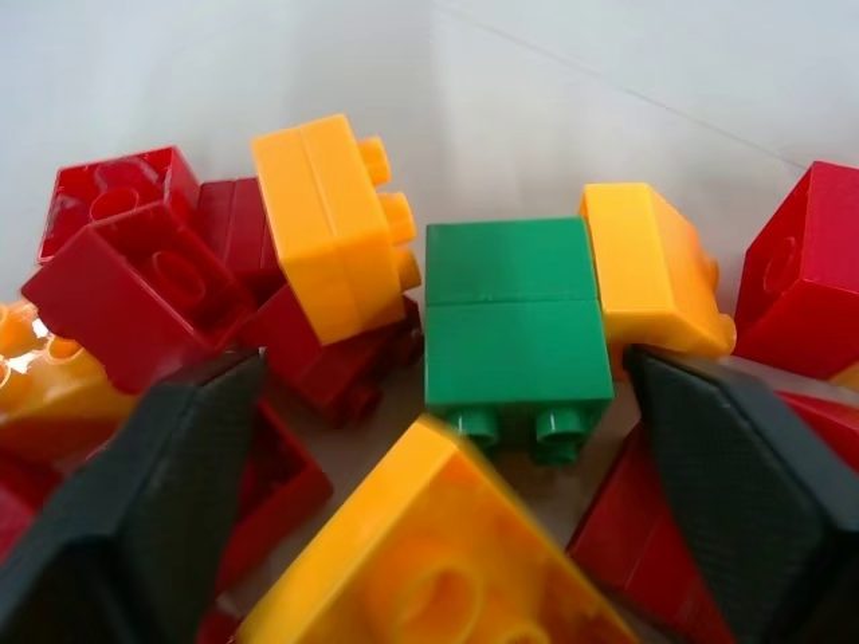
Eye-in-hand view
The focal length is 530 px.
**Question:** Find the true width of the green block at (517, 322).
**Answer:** 1.2 inches

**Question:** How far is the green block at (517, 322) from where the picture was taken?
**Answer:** 3.7 inches

